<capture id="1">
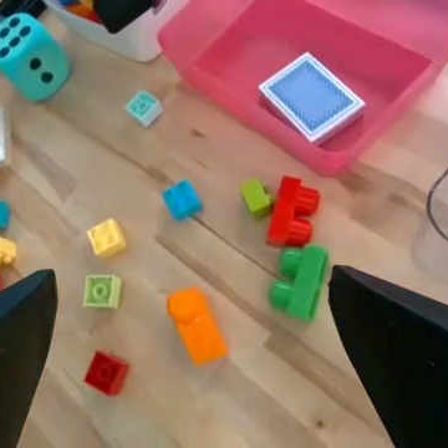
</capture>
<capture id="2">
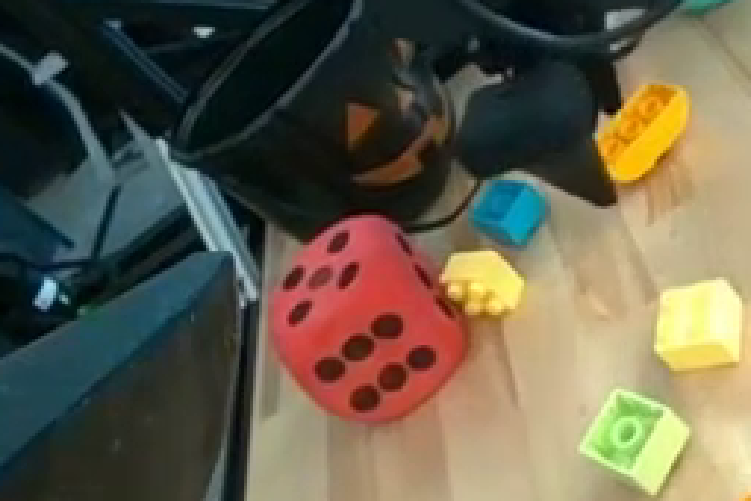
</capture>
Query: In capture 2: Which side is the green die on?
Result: right
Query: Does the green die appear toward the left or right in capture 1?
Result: left
